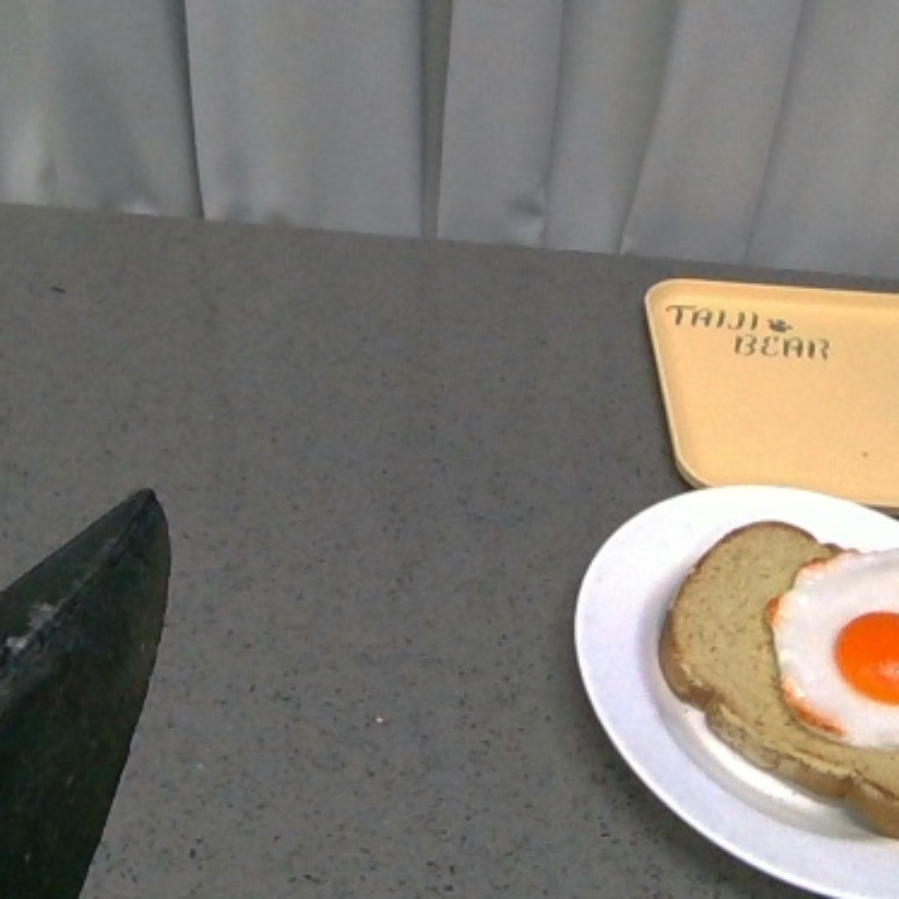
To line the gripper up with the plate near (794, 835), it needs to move 104 mm right.
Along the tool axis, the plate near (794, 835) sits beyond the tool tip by 129 mm.
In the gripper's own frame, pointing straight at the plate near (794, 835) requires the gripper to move down.
